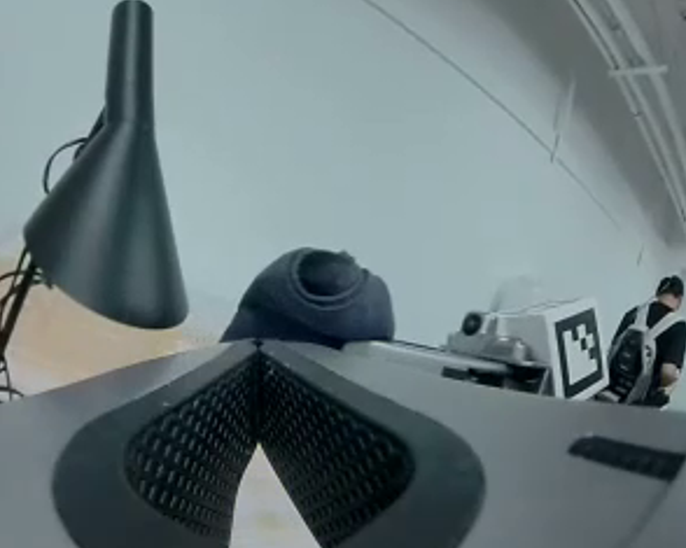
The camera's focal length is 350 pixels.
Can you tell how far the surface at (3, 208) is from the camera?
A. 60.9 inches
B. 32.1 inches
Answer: B. 32.1 inches
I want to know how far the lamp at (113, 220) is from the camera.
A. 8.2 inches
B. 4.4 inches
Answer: A. 8.2 inches
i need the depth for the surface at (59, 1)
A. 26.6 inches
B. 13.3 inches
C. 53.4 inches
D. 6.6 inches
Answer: A. 26.6 inches
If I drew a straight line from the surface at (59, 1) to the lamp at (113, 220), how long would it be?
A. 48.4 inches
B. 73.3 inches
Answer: A. 48.4 inches
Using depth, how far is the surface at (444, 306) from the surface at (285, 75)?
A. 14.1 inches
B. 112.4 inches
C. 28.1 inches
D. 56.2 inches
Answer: D. 56.2 inches
